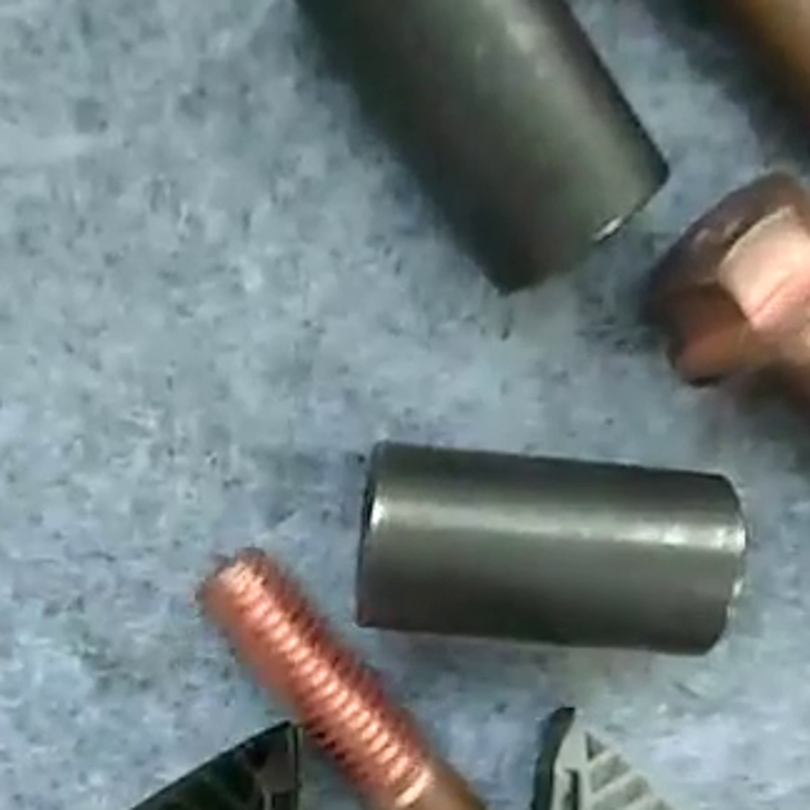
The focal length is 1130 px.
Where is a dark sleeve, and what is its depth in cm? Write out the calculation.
Position in the image: (548, 551)
Edges: (361, 533), (744, 569)
Apparent span = √((744 - 361)² + (569 - 533)²) = 385 px
True span ≈ 3.3 cm
Distance = focal length × true span / apparent span = 1130 × 3.3 / 385 = 9.7 cm
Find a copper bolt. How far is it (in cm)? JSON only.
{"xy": [361, 738], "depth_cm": 10.4}
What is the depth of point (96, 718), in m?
0.117
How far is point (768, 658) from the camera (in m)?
0.117
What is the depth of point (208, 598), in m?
0.105
